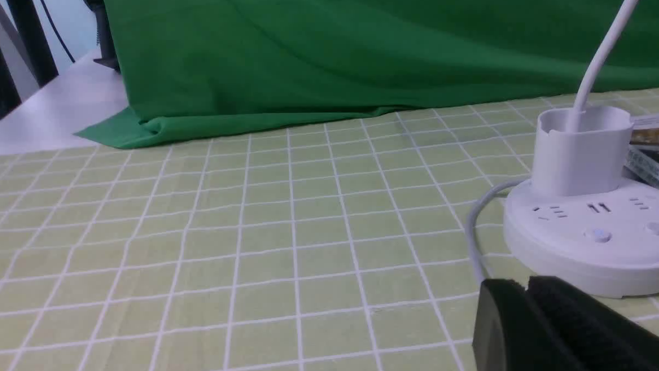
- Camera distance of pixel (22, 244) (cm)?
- Approximately 45.9 cm
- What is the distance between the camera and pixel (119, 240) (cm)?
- Approximately 45.1 cm
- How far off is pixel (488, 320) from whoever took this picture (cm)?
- Approximately 10.9 cm
